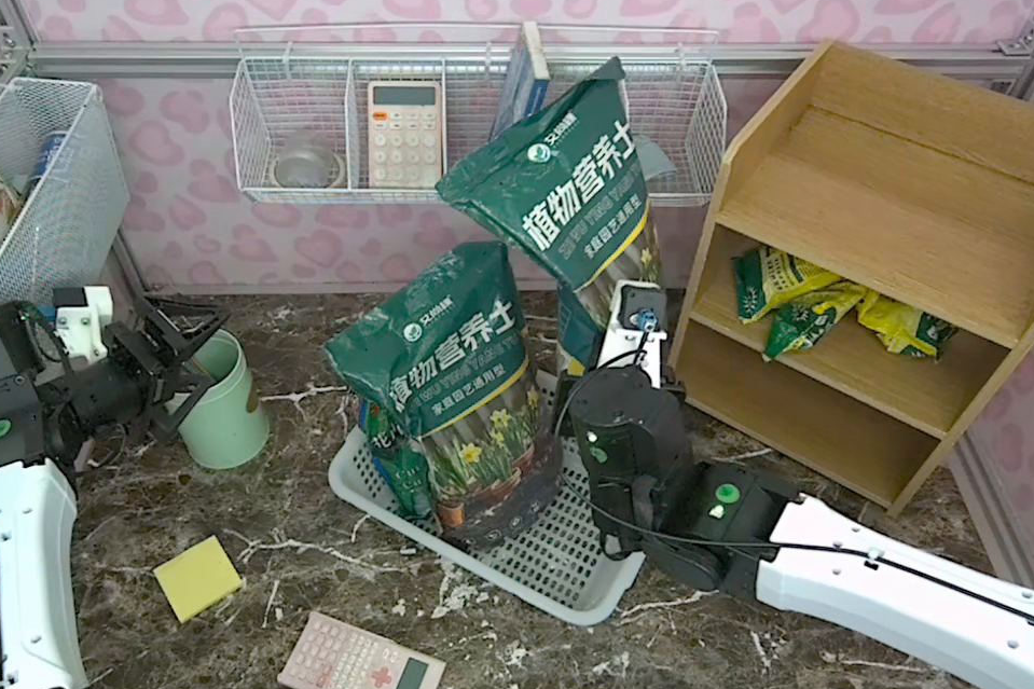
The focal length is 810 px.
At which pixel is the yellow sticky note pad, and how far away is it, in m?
(192, 582), 0.936 m
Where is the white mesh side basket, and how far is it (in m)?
(69, 164), 0.890 m
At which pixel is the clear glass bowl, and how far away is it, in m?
(293, 169), 0.984 m
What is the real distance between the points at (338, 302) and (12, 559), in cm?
78.3
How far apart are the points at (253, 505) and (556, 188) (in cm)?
57.7
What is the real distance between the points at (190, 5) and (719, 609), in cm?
92.0
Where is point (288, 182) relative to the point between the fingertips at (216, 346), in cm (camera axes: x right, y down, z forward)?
1.6, -20.1, 21.8
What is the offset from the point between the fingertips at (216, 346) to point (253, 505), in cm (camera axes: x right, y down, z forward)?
-3.1, 19.5, 23.8
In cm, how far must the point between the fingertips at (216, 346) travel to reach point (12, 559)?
31.7
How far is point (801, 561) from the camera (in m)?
0.498
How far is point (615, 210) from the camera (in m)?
0.721
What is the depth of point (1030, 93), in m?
0.985
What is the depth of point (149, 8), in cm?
93.5
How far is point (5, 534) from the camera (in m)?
0.487
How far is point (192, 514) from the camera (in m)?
0.995
